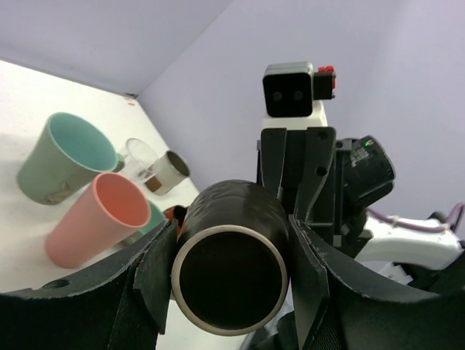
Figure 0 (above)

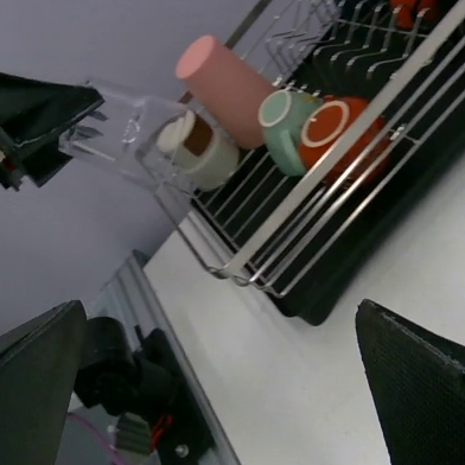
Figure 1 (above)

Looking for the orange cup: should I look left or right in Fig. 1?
Right.

